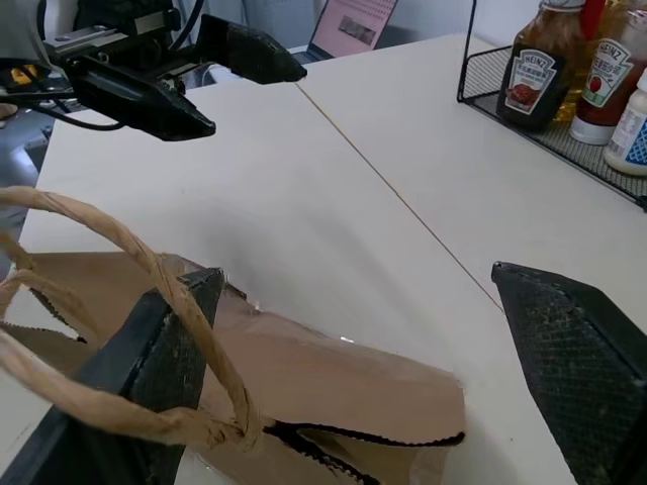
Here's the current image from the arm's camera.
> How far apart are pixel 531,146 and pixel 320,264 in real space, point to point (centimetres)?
30.9 cm
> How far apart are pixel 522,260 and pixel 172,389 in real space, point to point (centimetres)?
33.8 cm
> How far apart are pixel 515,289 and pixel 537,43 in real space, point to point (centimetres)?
46.4 cm
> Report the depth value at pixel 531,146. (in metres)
0.474 m
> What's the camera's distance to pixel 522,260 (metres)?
0.341 m
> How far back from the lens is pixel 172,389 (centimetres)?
6.9 cm
